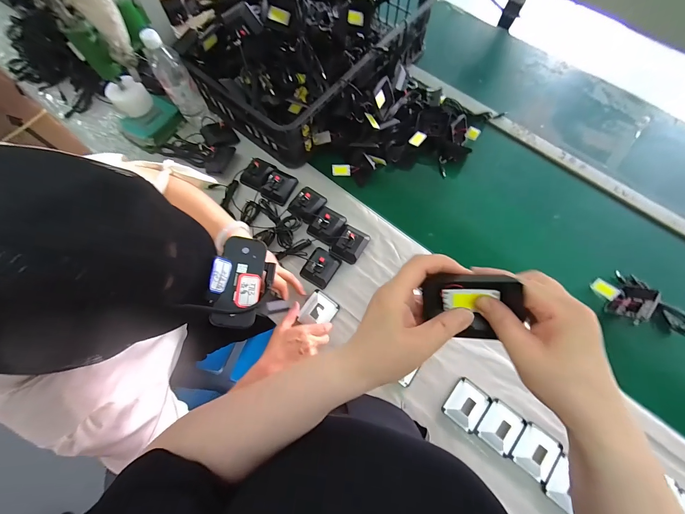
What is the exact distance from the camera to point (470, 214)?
32.22 inches

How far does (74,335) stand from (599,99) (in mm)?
1193

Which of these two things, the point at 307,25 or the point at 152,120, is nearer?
the point at 307,25

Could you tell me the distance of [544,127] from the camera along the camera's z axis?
0.79 metres

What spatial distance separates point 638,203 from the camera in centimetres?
73.4

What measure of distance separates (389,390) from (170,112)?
0.90 m

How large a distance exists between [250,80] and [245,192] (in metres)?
0.26

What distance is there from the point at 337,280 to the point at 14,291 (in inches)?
19.42

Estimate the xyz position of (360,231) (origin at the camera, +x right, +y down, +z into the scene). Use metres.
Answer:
(0.041, -0.060, 0.682)

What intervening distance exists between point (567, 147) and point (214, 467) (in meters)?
1.00

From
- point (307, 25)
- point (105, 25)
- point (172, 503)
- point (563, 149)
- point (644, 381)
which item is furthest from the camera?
point (644, 381)

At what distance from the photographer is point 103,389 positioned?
386 millimetres

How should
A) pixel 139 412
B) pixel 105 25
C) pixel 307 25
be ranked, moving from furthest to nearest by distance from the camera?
1. pixel 307 25
2. pixel 105 25
3. pixel 139 412

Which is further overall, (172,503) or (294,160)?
(294,160)

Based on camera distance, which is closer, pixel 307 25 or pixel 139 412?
pixel 139 412

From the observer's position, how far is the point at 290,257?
2.188ft

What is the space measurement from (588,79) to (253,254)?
3.523ft

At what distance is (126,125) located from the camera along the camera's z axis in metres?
0.79

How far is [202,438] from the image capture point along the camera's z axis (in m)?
0.25

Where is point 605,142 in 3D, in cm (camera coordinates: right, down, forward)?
(69.1, -30.2, 77.3)

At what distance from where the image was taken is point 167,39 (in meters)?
0.72

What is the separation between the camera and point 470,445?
1.824 ft

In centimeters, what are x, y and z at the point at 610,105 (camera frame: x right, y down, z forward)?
(72.9, -41.4, 80.0)
